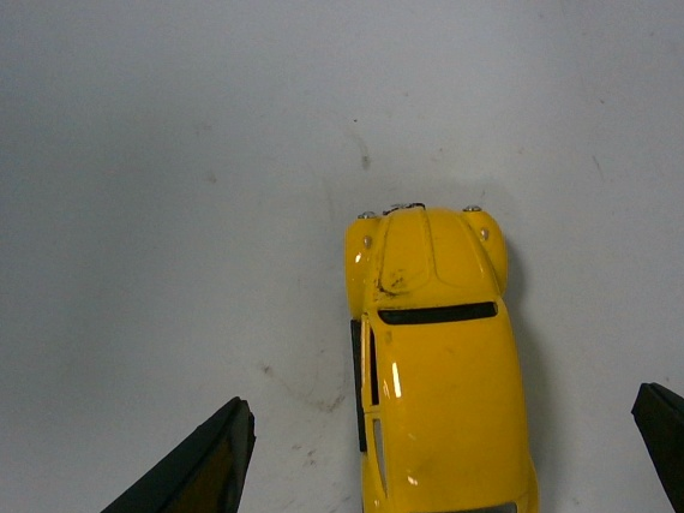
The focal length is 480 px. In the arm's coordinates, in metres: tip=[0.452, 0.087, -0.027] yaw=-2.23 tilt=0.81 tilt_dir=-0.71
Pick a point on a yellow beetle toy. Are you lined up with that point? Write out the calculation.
Yellow beetle toy: pixel (438, 398)
Spot straight below the gripper: (415, 404)
Error right in the image ≈ 0.005 m
Error up in the image ≈ 0.001 m
Image right, in the arm's axes = (cos(yaw), sin(yaw)) = (cos(-2.23), sin(-2.23)) = (-0.612, -0.790)
Image up, in the arm's axes = (-sin(yaw), cos(yaw)) = (0.790, -0.612)
Move = error right × image right + error up × image up = 0.005 × (-0.612, -0.790) + 0.001 × (0.790, -0.612) = (-0.002, -0.005) m
Goal = tip + move = (0.452, 0.087) + (-0.002, -0.005) = (0.450, 0.082) m
Length of the move = √((-0.002)² + (-0.005)²) = 0.005 m
Lined up (within 0.02 m)? 0.005 < 0.02, so yes
